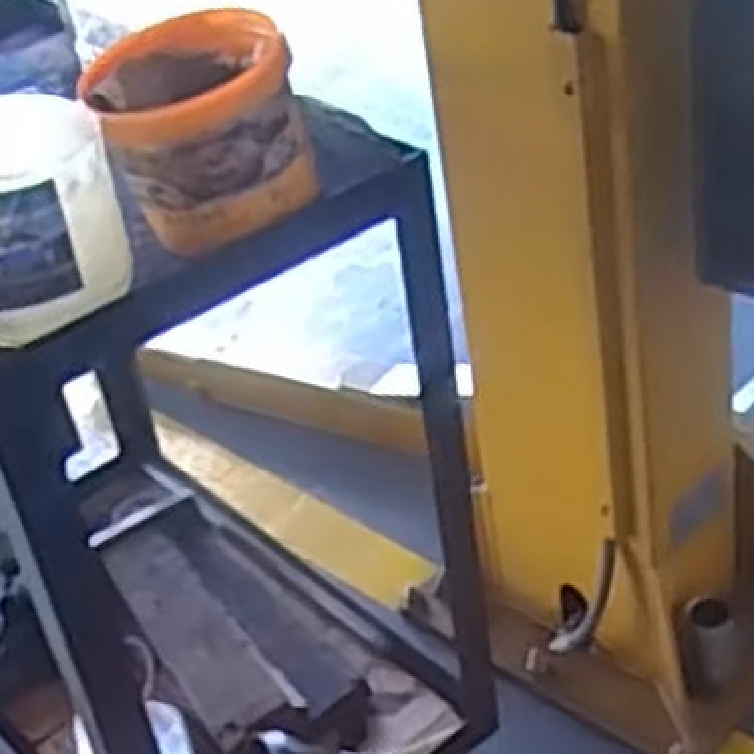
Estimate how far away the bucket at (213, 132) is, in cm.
124.5
